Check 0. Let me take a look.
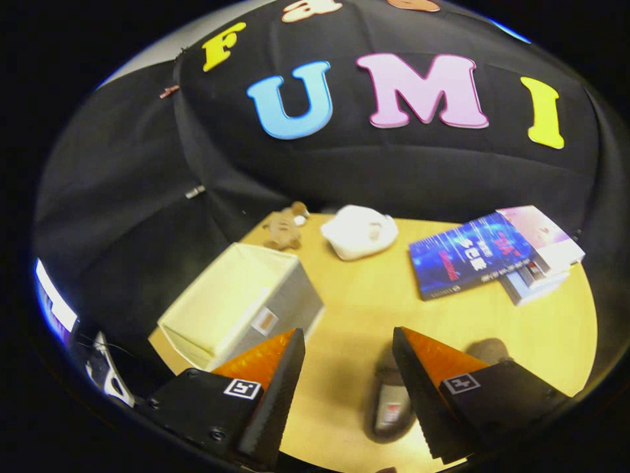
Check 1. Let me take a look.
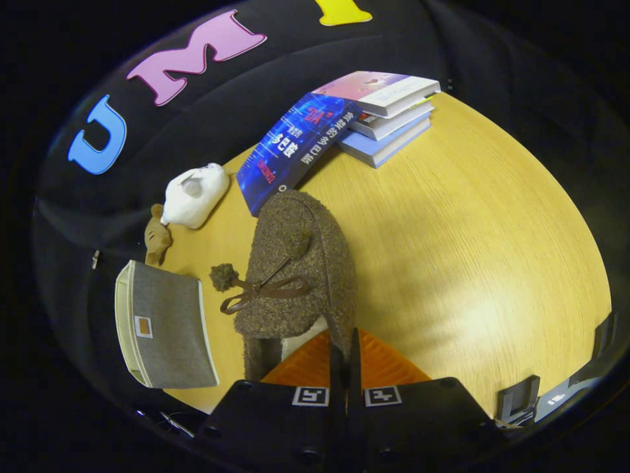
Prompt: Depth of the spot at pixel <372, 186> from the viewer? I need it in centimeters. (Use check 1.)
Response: 30.6 centimetres.

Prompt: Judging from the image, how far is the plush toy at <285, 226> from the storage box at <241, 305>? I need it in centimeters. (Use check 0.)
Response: 33.3 centimetres.

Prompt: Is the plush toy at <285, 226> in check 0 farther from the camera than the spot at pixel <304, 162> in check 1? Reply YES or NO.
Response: YES.

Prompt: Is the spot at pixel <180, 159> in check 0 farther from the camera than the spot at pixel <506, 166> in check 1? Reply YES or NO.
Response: YES.

